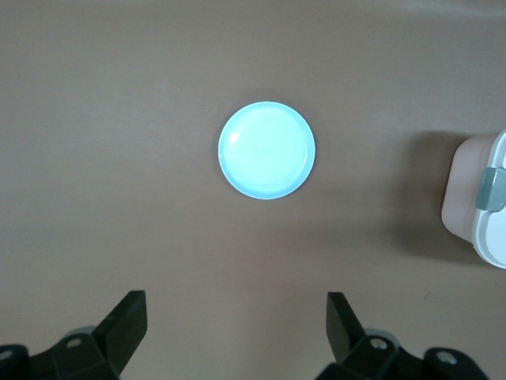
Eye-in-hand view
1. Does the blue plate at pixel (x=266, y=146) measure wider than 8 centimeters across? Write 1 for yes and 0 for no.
1
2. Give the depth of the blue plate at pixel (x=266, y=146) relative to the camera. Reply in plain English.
As far as I can tell, the blue plate at pixel (x=266, y=146) is 59.9 centimeters from the camera.
